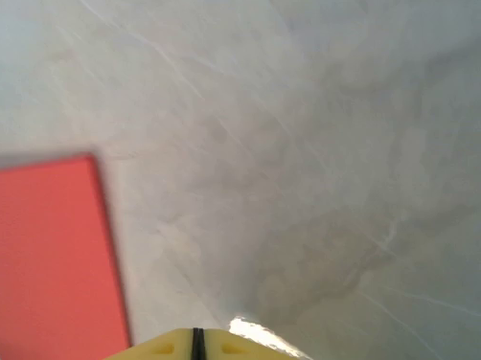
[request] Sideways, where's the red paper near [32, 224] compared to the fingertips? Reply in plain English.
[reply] The side offset from the fingertips to the red paper near [32, 224] works out to 6.1 cm to the left.
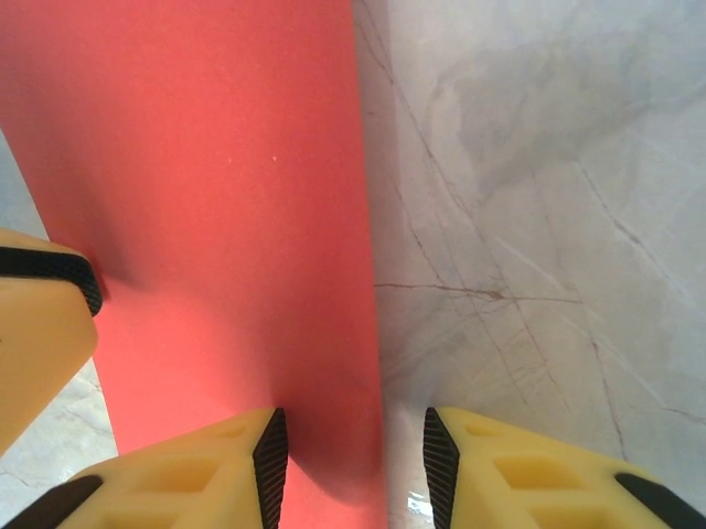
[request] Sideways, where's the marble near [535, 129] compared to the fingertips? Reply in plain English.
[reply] The side offset from the fingertips to the marble near [535, 129] works out to 2.9 cm to the right.
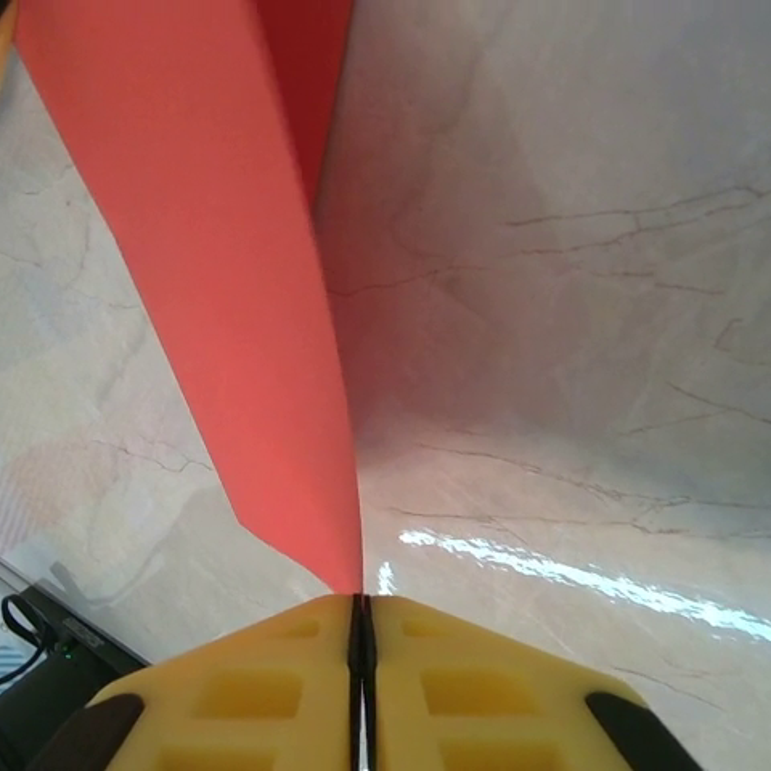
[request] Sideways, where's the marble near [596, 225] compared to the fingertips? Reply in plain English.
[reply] The side offset from the fingertips to the marble near [596, 225] works out to 3.0 cm to the right.
